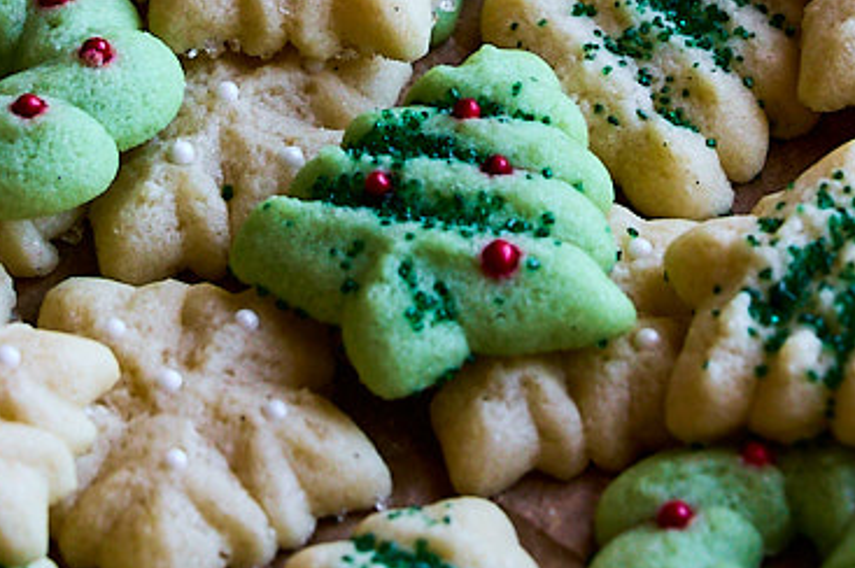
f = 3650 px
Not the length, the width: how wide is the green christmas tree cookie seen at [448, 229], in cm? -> roughly 3.9 cm
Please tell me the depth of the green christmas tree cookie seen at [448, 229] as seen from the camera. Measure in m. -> roughly 0.384 m
